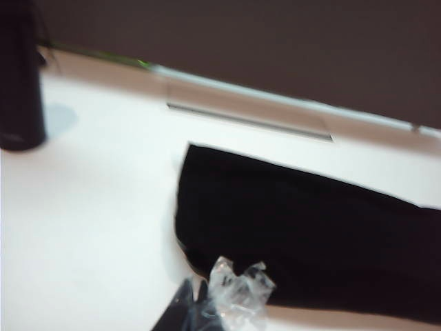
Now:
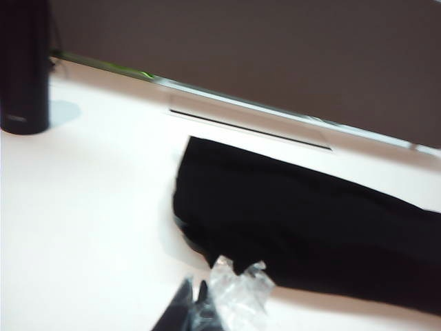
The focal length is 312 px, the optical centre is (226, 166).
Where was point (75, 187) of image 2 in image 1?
[78, 212]
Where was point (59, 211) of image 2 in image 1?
[64, 241]
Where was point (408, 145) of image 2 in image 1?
[411, 126]
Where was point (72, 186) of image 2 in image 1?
[75, 210]
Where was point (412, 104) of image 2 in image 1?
[417, 87]
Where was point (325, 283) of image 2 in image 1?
[322, 300]
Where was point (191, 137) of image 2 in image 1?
[190, 145]
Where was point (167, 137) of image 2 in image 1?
[166, 141]
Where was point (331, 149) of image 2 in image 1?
[331, 138]
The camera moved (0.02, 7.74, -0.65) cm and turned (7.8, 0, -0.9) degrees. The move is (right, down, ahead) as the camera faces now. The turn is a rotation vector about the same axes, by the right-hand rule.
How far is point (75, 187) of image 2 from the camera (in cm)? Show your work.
Match in image 1: (78, 212)
Lens distortion: small
With the camera's turn undone = (78, 212) rotated by (-7.8, 0, 0.9) degrees = (73, 254)
Shift in y = 254 - 187 = 67 px
Pixels from centre = 254 - 166 = 88 px
Depth = (focal length * move down - pixels from centre * move ahead) / shift = (312 * 7.74 - 88 * (-0.65)) / 67 = (2414.88 - (-57.2)) / 67 = 2472.08 / 67 = 36.9 cm
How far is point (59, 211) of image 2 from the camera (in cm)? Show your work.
Match in image 1: (64, 241)
Lens distortion: small
With the camera's turn undone = (64, 241) rotated by (-7.8, 0, 0.9) degrees = (55, 285)
Shift in y = 285 - 211 = 74 px
Pixels from centre = 285 - 166 = 119 px
Depth = (focal length * move down - pixels from centre * move ahead) / shift = (312 * 7.74 - 119 * (-0.65)) / 74 = (2414.88 - (-77.35)) / 74 = 2492.23 / 74 = 33.7 cm
